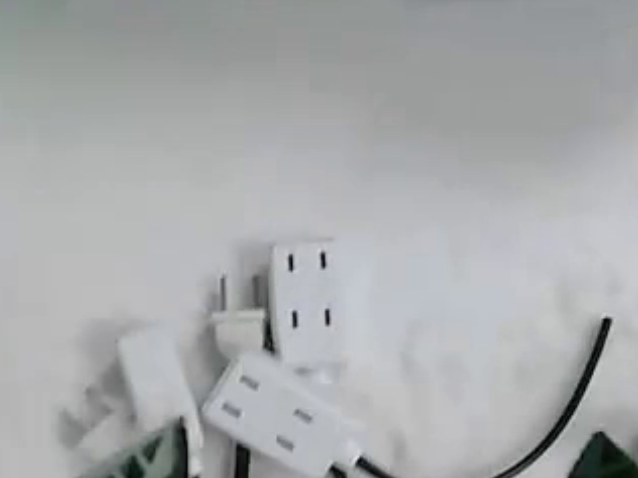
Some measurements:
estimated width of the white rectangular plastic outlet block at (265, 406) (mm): 28
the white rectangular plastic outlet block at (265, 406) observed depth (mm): 309
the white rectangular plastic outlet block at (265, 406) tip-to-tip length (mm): 55
